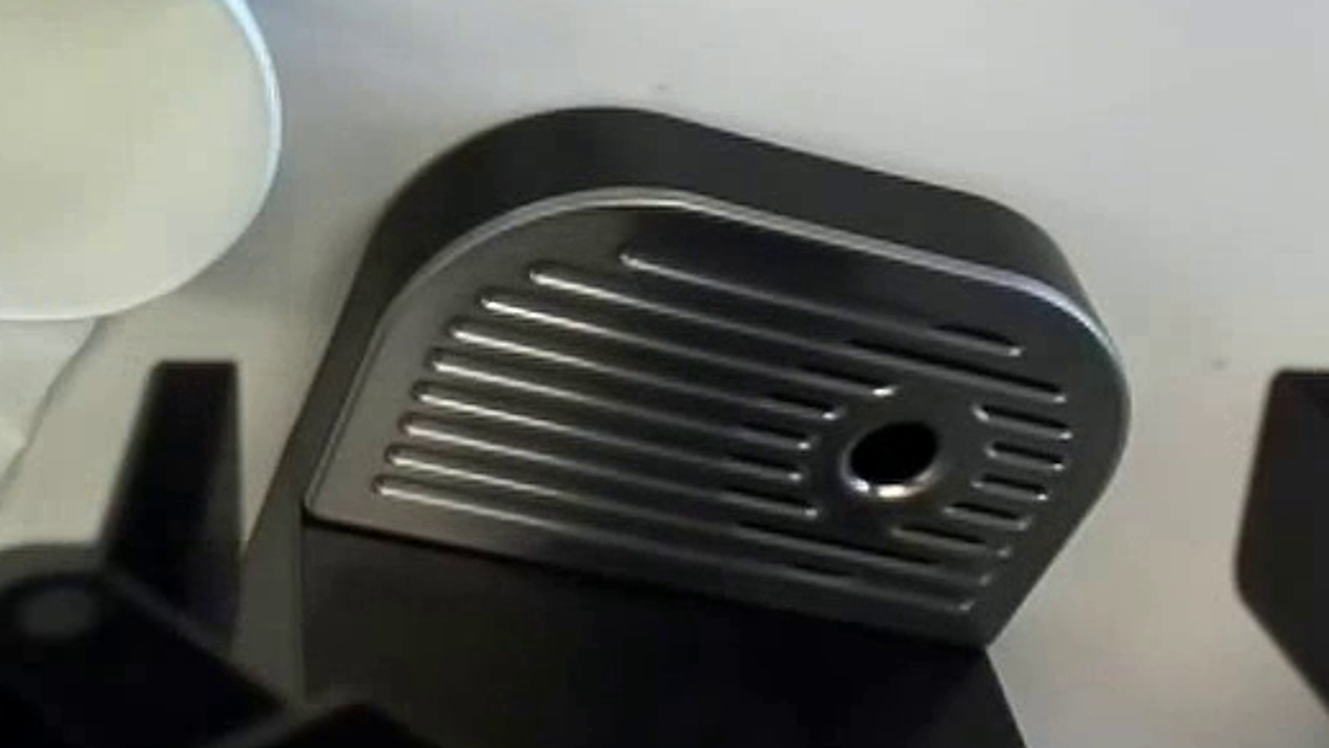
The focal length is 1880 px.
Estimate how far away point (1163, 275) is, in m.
0.503
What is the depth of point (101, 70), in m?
0.376
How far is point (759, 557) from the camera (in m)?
0.499
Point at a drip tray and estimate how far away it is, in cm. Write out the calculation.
Position in the image: (708, 388)
Edges: (351, 294), (1122, 436)
Apparent size = √((1122 - 351)² + (436 - 294)²) = 784 px
Real size ≈ 20.1 cm
Distance = focal length × real size / apparent size = 1880 × 20.1 / 784 = 48.2 cm
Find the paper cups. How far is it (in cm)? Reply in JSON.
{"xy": [26, 55], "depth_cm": 38.3}
